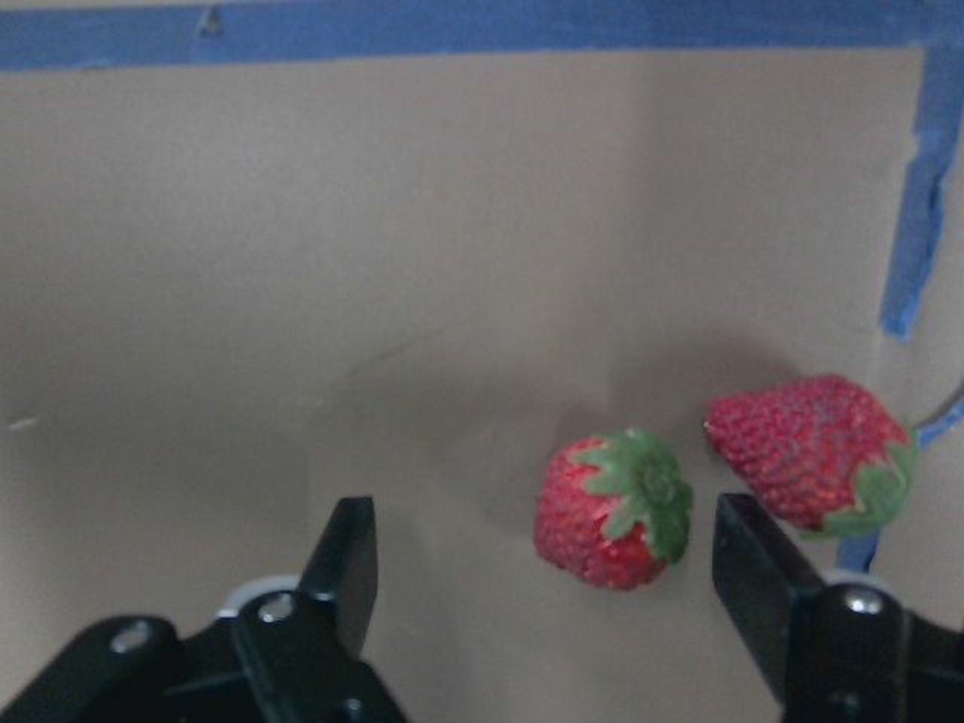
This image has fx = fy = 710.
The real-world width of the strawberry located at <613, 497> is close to 30mm.
